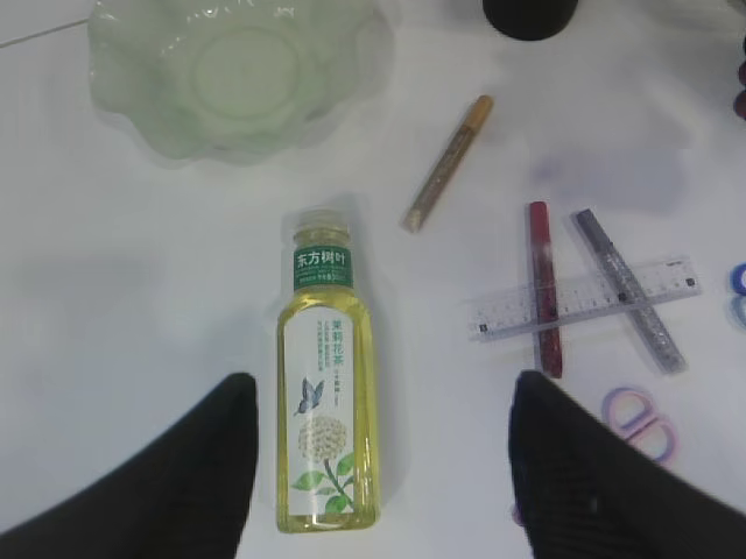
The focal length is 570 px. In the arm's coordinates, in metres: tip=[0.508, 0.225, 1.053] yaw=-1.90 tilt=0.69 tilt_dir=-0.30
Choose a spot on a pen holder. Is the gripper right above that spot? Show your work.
Pen holder: at (530, 18)
Spot straight below the gripper: (387, 438)
Gap right in the picture: about 0.116 m
Gap up in the picture: about 0.331 m
Picture right, in the arm's axes = (cos(yaw), sin(yaw)) = (cos(-1.90), sin(-1.90)) = (-0.323, -0.946)
Picture up, in the arm's axes = (-sin(yaw), cos(yaw)) = (0.946, -0.323)
Move = gap right * picture right + gap up * picture up = 0.116 * (-0.323, -0.946) + 0.331 * (0.946, -0.323) = (0.276, -0.217) m
New position = tip + move = (0.508, 0.225) + (0.276, -0.217) = (0.784, 0.008) m
Length of the move = sqrt(0.276^2 + (-0.217)^2) = 0.351 m
Lined up (within 0.02 m)? 0.351 >= 0.02, so no
